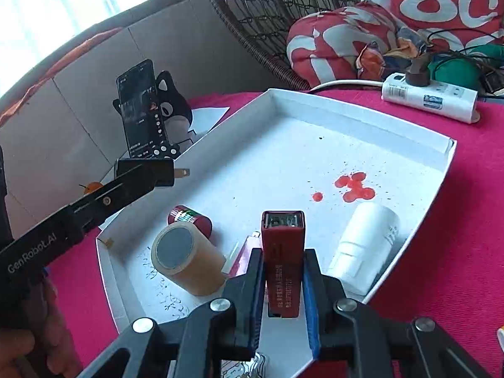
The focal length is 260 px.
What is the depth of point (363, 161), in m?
0.255
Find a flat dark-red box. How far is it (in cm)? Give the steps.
Location: (283, 257)
Edge pixels: (264, 264), (303, 264)
Span in the image = 303 - 264 = 39 px
Physical span ~ 1.7 cm
Depth = focal length * physical span / span in the image = 260 * 1.7 / 39 = 11.3 cm
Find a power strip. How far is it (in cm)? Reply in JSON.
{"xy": [430, 96], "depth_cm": 25.8}
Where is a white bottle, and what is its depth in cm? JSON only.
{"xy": [365, 244], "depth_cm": 16.0}
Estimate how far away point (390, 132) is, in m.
0.239
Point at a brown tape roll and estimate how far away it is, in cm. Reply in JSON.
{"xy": [185, 257], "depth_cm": 18.1}
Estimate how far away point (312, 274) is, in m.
0.099
